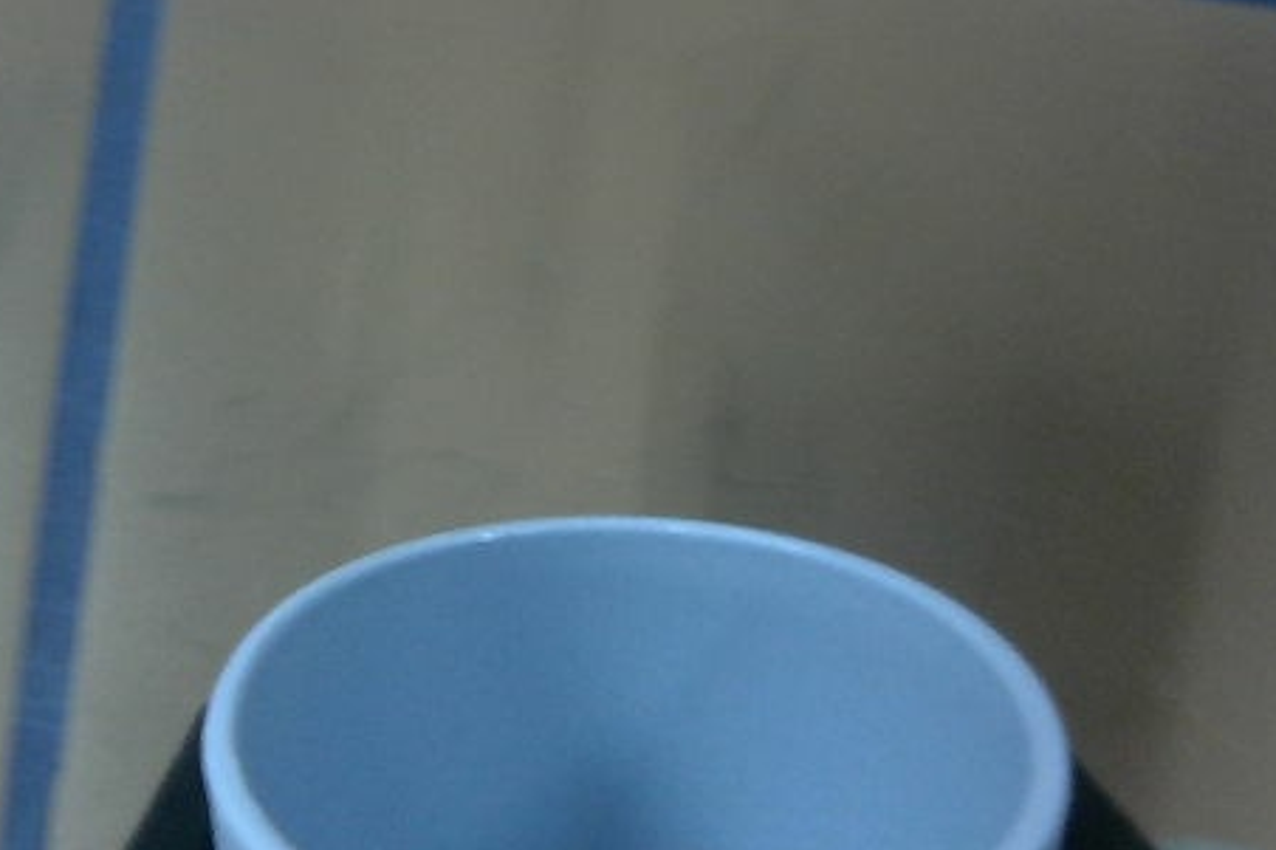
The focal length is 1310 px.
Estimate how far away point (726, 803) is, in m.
0.156
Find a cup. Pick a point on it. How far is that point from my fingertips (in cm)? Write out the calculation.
Where the fingertips would meet: at (603, 742), depth ≈ 16.0 cm
Cup: at (534, 729), depth ≈ 16.4 cm
Forward = object depth − fingertip depth = 16.4 − 16.0 = 0.4 cm
Right of the fingertips ≈ -0.8 cm
Down from the fingertips ≈ 0.0 cm
Straight-line distance = √(forward² + right² + down²) = √(0.4² + (-0.8)² + 0.0²) = 0.9 cm
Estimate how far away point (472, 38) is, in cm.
23.3
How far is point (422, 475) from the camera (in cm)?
23.3
